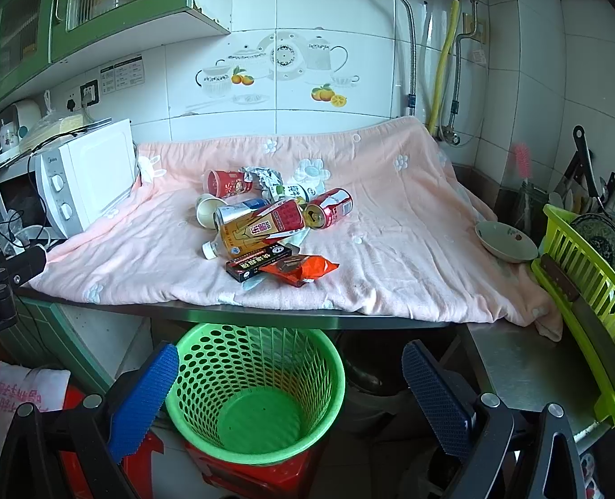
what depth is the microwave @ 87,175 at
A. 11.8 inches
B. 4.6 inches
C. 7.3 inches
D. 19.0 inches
D
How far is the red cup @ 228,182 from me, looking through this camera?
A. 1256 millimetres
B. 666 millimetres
B
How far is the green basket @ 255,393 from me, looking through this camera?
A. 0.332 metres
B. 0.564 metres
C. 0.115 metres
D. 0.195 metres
B
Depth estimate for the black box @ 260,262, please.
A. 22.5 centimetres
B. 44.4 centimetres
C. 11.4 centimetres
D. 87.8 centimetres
B
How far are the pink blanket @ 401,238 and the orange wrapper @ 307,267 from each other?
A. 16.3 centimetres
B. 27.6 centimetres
B
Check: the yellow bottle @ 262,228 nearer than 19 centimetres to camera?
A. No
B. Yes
A
